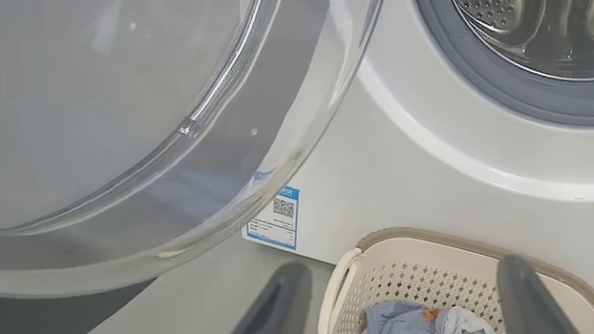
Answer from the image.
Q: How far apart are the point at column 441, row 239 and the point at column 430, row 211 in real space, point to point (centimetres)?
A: 3.8 cm
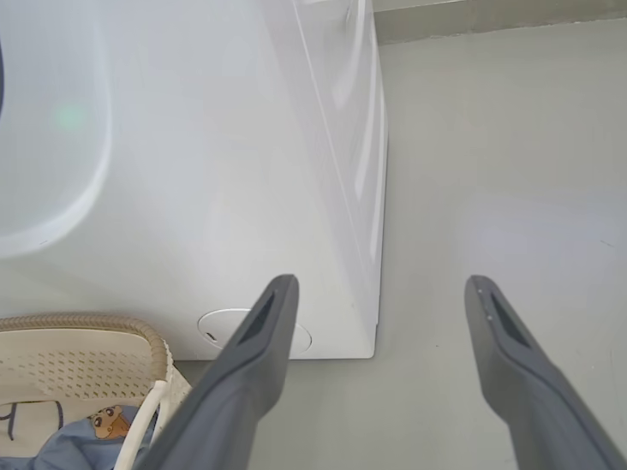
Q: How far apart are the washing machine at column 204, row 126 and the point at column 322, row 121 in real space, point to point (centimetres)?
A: 7.1 cm
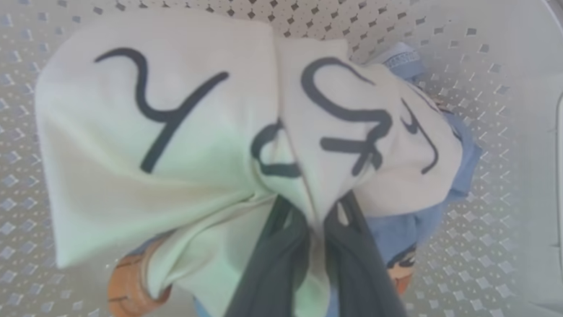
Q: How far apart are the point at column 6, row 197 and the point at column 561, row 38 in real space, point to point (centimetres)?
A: 29.6 cm
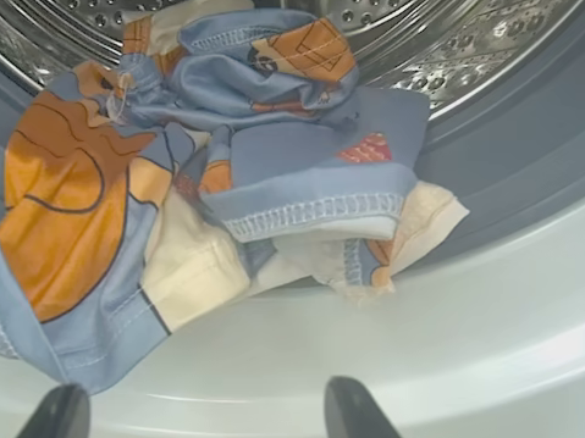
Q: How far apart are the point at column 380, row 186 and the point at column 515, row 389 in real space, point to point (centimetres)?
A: 13.8 cm
